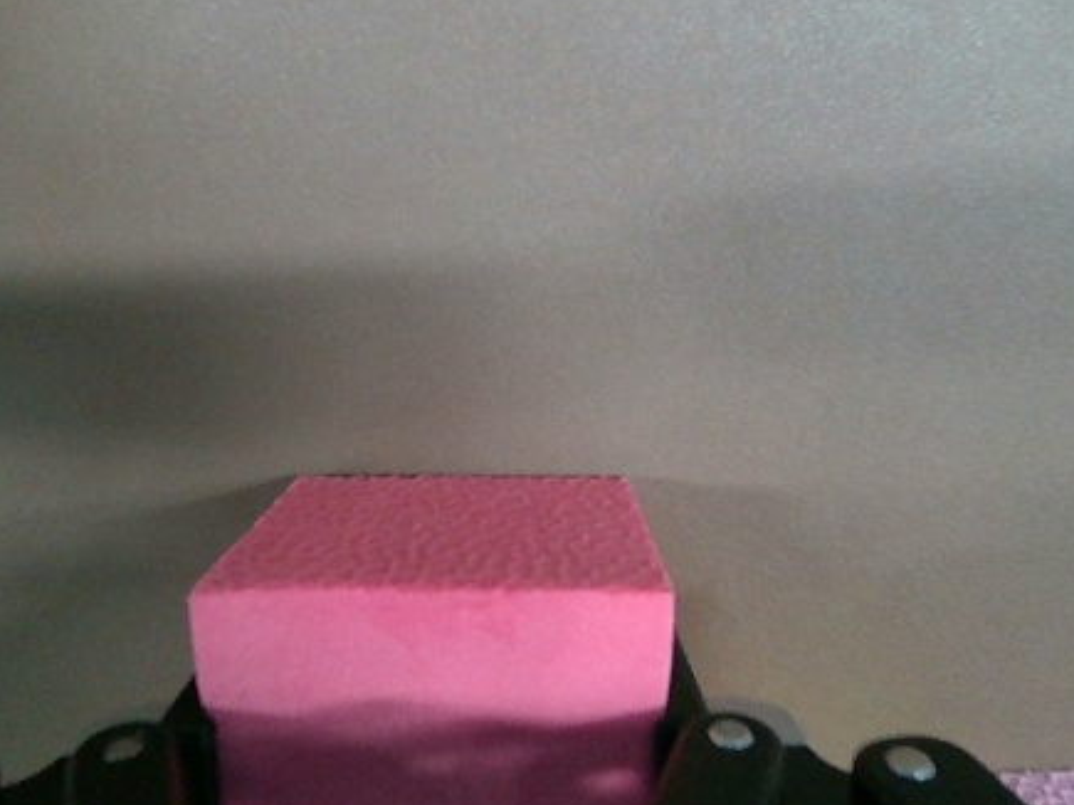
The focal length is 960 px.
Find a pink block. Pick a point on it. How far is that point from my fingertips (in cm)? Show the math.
Where the fingertips would meet: at (454, 638), depth ≈ 16.4 cm
Pink block: at (430, 655), depth ≈ 11.3 cm
Forward = object depth - fingertip depth = 11.3 - 16.4 = -5.1 cm
Right of the fingertips ≈ 0.1 cm
Down from the fingertips ≈ -1.6 cm
Distance = sqrt(forward^2 + right^2 + down^2) = sqrt((-5.1)^2 + 0.1^2 + (-1.6)^2) = 5.3 cm
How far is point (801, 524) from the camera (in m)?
0.176
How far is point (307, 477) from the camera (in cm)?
16.8
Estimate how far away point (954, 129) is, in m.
0.163
